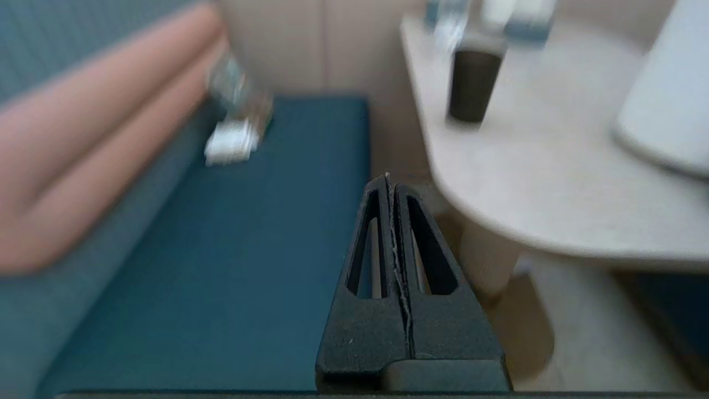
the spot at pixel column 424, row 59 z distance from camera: 82.5cm
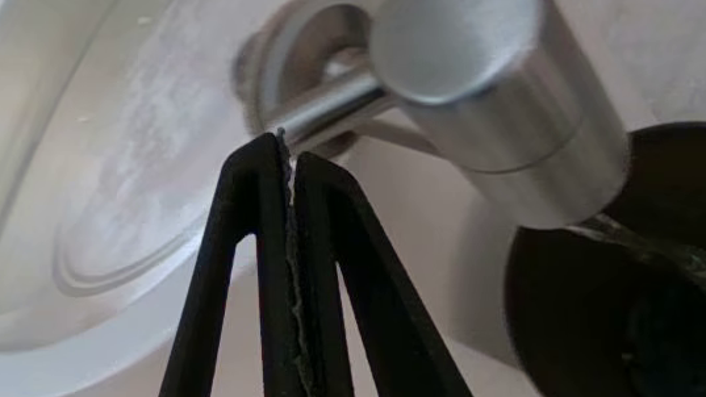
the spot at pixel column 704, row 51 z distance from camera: 37.8cm
